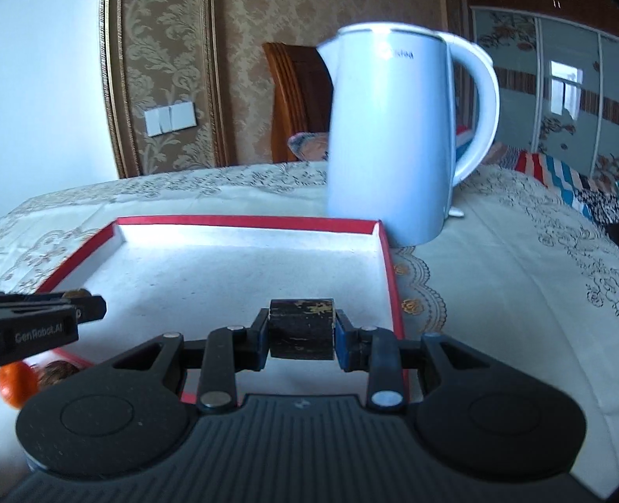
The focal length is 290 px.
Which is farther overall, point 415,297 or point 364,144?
point 364,144

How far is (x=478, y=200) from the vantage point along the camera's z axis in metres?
0.407

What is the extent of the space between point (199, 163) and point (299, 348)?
101.6 cm

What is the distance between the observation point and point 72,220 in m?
0.402

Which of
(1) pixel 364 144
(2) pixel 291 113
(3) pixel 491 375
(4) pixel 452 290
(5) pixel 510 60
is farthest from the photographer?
(5) pixel 510 60

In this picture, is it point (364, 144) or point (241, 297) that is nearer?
point (241, 297)

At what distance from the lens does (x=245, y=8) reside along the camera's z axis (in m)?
0.847

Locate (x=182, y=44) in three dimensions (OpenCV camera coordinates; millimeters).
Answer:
(-430, -704, 742)

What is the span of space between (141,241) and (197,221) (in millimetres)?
88

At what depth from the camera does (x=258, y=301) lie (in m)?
0.237

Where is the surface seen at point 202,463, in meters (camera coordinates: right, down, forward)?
(-0.018, 0.036, 0.038)

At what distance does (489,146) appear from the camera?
0.908 ft

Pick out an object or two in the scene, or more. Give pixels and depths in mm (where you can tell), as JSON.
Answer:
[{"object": "dark block", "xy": [301, 328], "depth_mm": 126}, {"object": "orange fruit", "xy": [15, 382]}]

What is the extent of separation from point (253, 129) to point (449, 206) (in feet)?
3.293

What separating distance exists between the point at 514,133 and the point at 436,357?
3.615 meters

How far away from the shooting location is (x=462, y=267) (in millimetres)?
269

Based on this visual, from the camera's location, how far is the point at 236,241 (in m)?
0.302

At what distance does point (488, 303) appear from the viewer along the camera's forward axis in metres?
0.223
